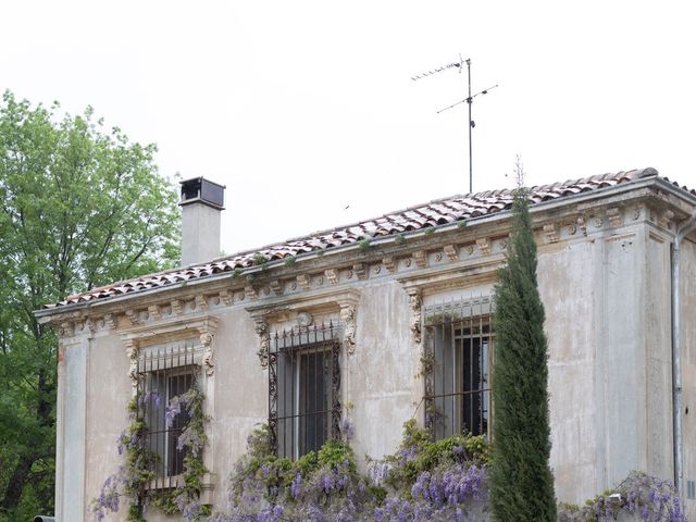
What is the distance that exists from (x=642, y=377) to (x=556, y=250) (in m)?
1.71

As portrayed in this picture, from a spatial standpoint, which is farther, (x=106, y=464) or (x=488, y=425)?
(x=106, y=464)

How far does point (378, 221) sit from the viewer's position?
57.7 feet

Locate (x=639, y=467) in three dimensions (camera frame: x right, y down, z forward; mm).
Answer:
(2858, 2017, 13000)

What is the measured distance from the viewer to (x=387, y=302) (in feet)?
51.3

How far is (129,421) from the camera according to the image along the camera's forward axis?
18312mm

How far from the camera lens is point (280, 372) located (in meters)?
16.6

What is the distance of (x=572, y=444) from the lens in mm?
13586

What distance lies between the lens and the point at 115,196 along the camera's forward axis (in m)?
29.1

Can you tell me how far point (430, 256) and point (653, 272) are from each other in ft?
8.89

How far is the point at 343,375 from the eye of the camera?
16.0 m

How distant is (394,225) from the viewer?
15.8 meters

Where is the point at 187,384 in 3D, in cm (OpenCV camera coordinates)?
(-217, 167, 1795)

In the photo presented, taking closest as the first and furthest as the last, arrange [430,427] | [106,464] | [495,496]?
1. [495,496]
2. [430,427]
3. [106,464]

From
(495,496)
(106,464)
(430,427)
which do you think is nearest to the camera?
(495,496)

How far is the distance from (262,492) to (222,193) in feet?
20.5

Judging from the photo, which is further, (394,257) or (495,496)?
(394,257)

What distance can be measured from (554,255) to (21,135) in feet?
57.4

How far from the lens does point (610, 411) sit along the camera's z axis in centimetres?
1330

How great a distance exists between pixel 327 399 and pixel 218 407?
1.77 meters

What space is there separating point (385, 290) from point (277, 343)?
5.91 feet

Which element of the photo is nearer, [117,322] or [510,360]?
[510,360]

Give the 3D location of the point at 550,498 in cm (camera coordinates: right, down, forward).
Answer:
(184, 216, 1206)
